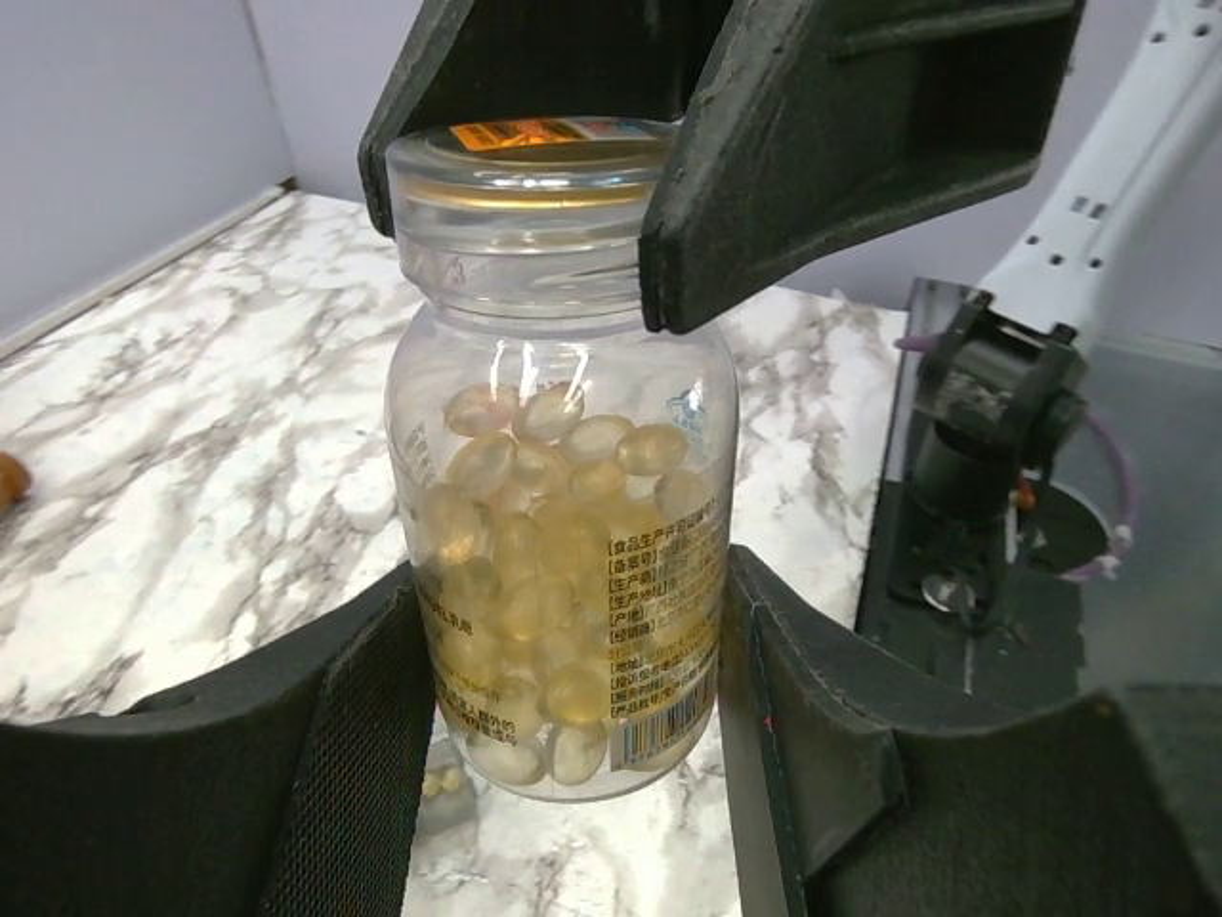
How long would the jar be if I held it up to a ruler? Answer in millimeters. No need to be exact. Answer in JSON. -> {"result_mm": 99}
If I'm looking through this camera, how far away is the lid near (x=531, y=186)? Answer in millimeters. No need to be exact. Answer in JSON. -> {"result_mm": 75}
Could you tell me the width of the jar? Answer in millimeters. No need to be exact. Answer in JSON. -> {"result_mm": 46}
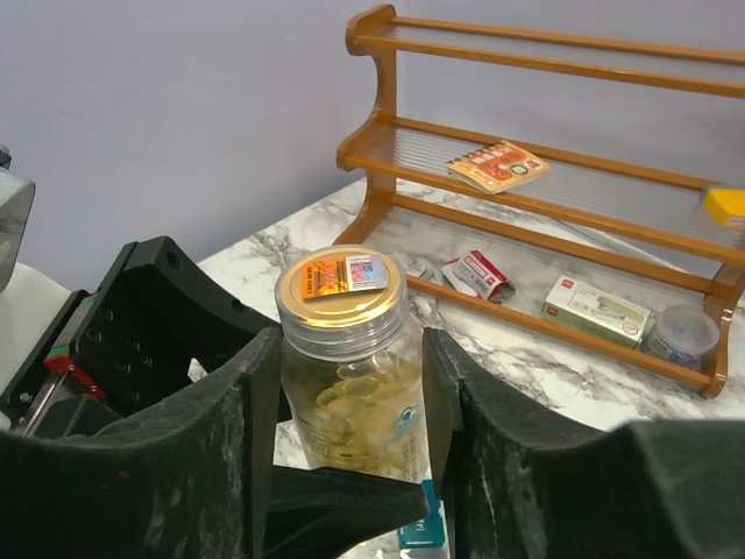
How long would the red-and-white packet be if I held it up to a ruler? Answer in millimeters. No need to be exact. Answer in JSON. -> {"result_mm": 79}
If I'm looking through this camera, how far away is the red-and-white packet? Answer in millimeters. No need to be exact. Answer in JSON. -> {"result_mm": 602}
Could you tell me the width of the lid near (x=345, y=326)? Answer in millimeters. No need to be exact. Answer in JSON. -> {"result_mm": 39}
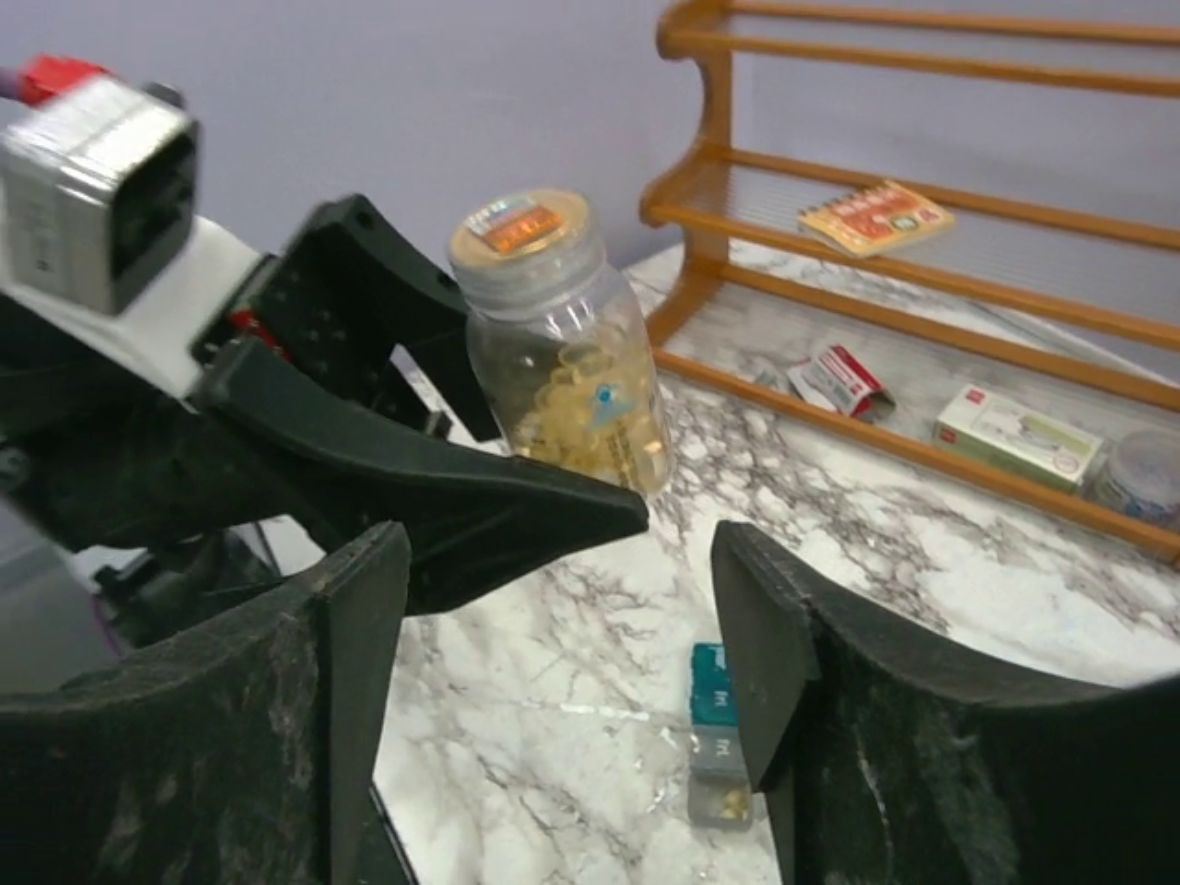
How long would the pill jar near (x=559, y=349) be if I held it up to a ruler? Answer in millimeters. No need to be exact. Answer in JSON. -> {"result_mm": 79}
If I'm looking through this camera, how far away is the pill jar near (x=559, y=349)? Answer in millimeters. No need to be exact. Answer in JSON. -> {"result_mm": 183}
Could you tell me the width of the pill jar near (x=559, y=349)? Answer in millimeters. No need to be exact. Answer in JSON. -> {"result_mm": 47}
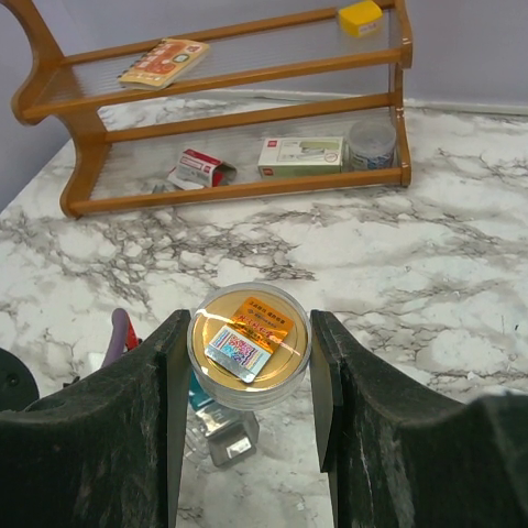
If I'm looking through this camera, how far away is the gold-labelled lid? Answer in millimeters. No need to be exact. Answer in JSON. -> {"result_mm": 140}
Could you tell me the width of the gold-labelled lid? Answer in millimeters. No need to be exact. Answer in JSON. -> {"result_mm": 36}
